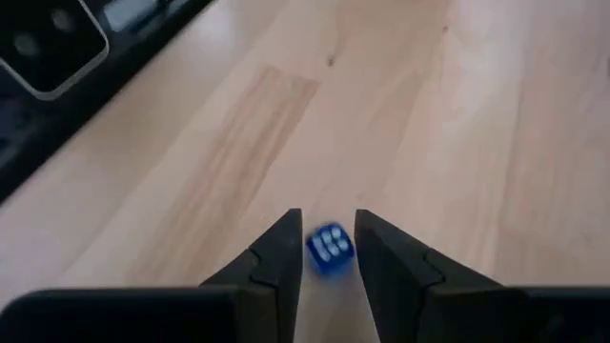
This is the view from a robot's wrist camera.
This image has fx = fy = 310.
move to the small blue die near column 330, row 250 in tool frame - 0.1 in left, 0.2 in down and 0.3 in back
